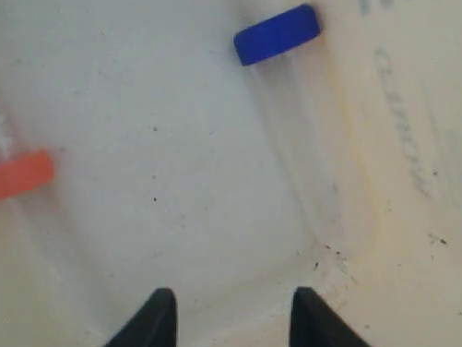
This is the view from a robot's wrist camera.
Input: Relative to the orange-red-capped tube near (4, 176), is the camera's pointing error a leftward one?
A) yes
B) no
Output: B
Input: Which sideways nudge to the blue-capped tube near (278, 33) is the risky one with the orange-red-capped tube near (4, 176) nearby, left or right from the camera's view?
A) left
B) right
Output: A
